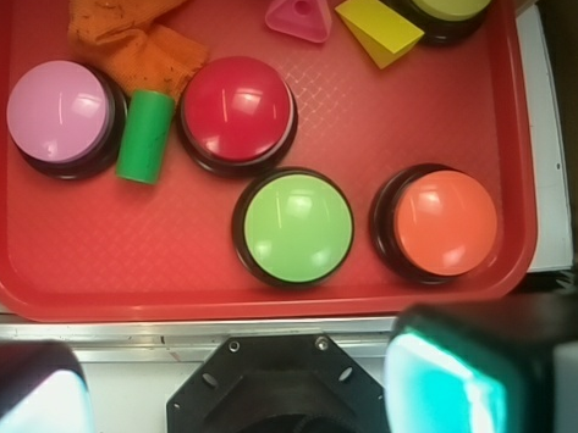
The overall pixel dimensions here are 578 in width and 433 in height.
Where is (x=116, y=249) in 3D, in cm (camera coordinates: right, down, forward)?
(-12.2, 2.3, 27.6)

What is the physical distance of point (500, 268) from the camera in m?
0.302

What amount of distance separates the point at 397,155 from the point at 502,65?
10.6 cm

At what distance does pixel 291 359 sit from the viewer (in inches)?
10.70

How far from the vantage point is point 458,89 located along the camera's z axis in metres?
0.319

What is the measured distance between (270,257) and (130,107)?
0.481 ft

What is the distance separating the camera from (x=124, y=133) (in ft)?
0.876

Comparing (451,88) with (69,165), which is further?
(451,88)

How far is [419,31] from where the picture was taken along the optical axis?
0.291 m

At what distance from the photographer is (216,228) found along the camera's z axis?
28.7 centimetres

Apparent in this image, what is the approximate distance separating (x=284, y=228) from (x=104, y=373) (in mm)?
164

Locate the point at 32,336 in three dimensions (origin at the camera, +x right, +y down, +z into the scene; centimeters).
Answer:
(-18.4, 8.6, 26.5)

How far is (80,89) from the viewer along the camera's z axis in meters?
0.256

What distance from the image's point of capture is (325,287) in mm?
290

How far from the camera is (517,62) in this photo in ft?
1.005

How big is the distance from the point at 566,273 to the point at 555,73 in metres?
0.163

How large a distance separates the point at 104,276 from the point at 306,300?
0.471 feet

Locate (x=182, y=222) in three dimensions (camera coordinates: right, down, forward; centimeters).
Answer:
(-7.6, 0.4, 28.4)
